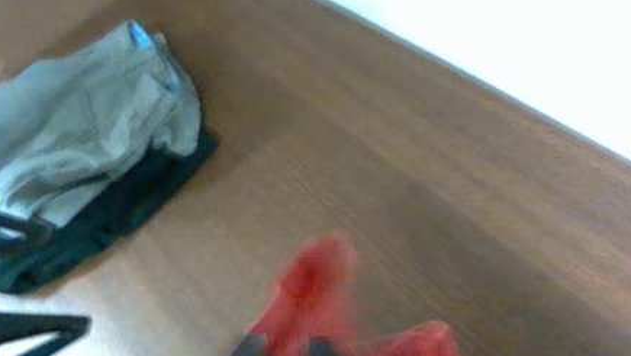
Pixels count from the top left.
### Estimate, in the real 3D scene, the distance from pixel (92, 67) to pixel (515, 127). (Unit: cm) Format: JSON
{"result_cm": 50.1}

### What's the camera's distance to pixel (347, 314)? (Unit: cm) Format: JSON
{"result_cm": 42.6}

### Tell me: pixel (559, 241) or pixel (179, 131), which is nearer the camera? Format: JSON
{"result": "pixel (559, 241)"}

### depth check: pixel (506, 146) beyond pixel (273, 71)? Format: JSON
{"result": false}

